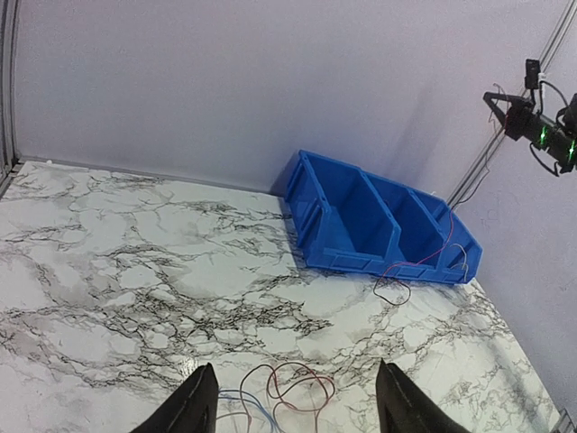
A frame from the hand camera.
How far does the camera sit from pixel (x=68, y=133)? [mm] ~450 mm
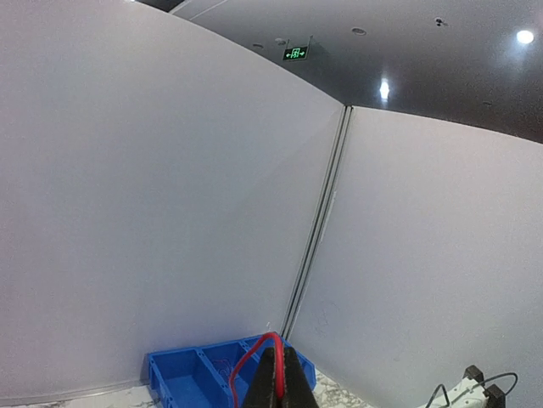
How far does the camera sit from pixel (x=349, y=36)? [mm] ~2057 mm
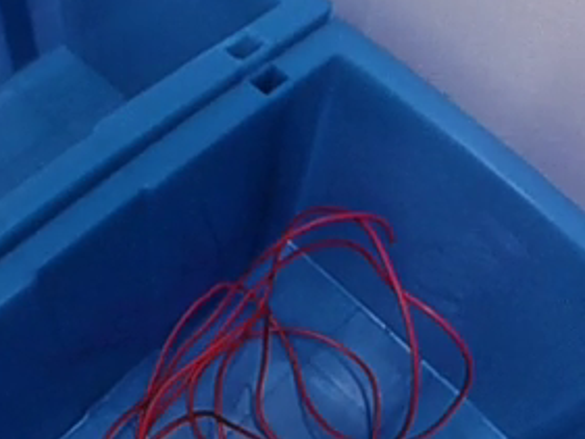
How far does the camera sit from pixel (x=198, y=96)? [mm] ~193 mm
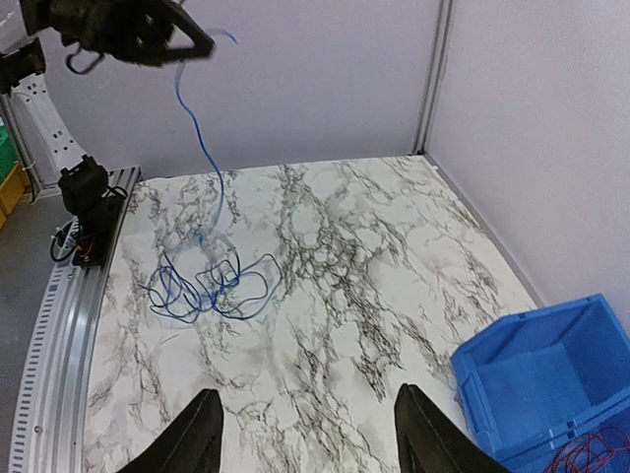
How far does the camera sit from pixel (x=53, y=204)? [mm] ~650 mm
